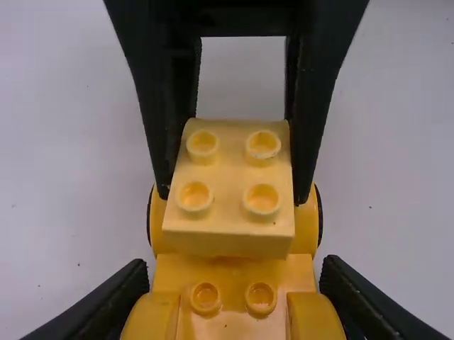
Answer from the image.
alignment move for the square pale-yellow plastic block at (229,208), in inches?
left: 0.1, up: 1.2
Estimate how far the yellow block at (314,320) sits to the left or right of the gripper tips. (Unit: inches)
right: 0.8
How far away from the viewer does the yellow block at (314,320) sit, in inches? Digits only.
2.7
